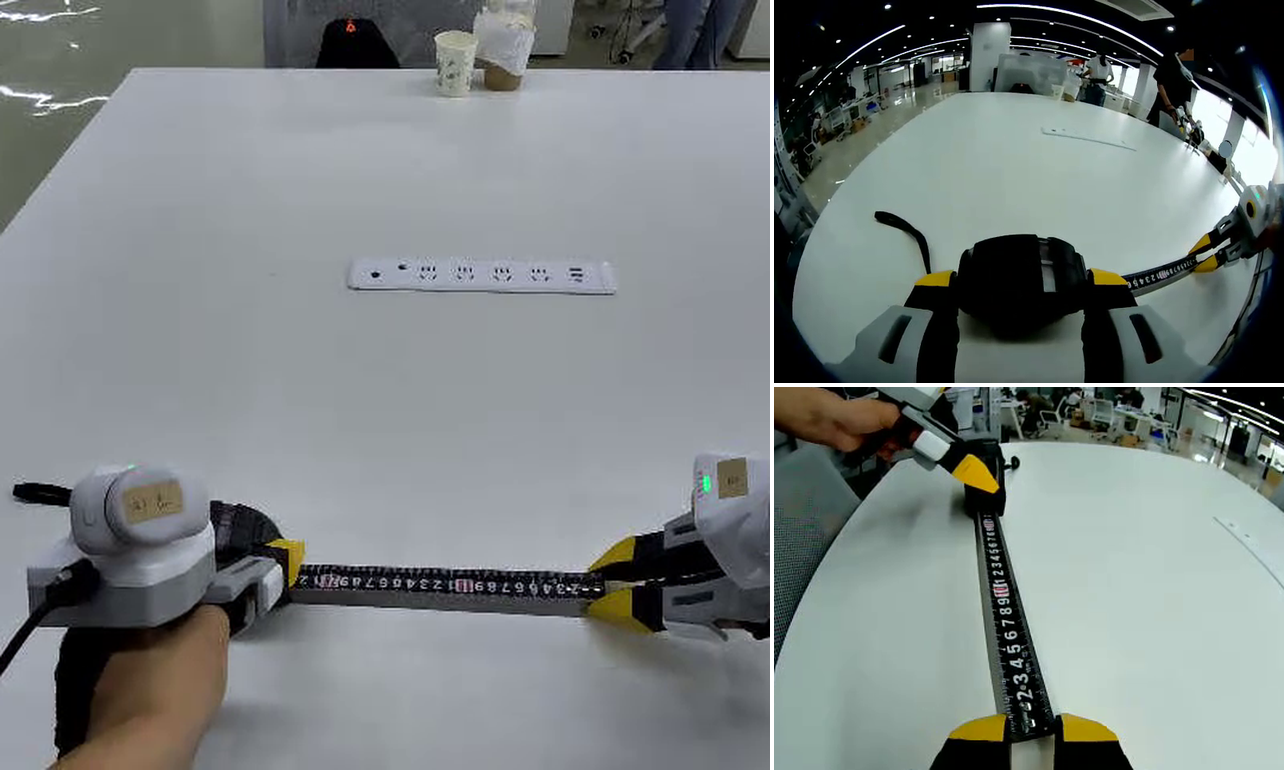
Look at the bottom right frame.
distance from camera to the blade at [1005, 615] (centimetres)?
around 15.9 centimetres

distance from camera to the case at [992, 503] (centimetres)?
around 26.8 centimetres

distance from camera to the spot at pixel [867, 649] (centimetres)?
around 14.8 centimetres

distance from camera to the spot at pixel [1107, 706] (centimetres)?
around 12.8 centimetres

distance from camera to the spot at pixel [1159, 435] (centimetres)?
around 373.2 centimetres

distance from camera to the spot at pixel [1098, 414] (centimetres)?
around 382.1 centimetres

